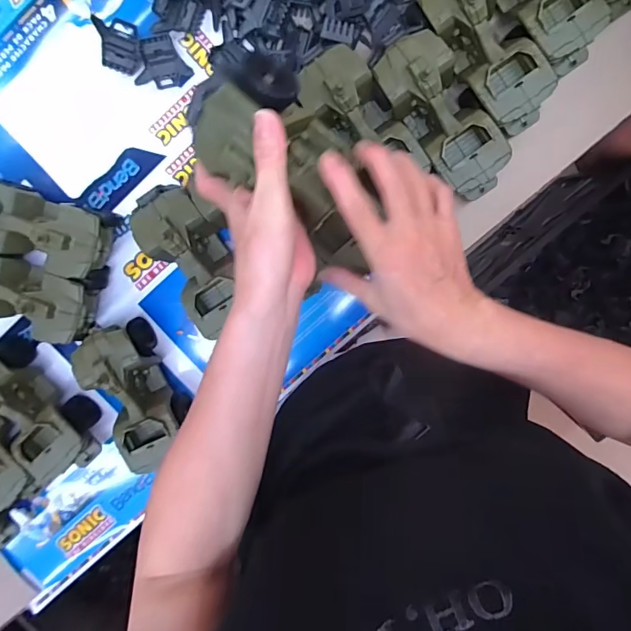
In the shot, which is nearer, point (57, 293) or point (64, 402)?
point (57, 293)

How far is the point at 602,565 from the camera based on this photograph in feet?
0.630

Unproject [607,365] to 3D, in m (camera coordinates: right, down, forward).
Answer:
(0.208, 0.034, 0.311)

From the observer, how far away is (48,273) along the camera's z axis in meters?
0.510

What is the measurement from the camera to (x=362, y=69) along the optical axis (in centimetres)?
44.9

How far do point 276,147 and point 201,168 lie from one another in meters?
0.086

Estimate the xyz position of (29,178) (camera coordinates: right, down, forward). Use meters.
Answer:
(-0.359, -0.175, 0.563)

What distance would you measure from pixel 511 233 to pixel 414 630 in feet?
3.461

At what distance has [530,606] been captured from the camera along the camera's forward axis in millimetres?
183

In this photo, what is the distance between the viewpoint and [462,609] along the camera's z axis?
0.624ft

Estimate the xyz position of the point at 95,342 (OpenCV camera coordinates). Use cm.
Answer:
(-25.1, 2.8, 52.8)

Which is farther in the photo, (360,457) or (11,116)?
(11,116)

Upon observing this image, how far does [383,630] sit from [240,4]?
555 mm

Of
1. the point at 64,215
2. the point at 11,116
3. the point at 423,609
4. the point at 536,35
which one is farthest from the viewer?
the point at 11,116

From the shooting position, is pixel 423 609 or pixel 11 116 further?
pixel 11 116

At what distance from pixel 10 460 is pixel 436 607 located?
566 mm

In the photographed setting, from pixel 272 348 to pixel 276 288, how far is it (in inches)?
1.65

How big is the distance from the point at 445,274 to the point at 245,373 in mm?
151

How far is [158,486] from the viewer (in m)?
0.323

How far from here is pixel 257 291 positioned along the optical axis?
28.8cm

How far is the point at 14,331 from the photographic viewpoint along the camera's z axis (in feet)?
1.929

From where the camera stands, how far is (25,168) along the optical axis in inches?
22.15

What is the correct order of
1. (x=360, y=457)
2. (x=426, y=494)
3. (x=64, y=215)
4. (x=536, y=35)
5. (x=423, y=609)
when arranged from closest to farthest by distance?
(x=423, y=609), (x=426, y=494), (x=360, y=457), (x=536, y=35), (x=64, y=215)
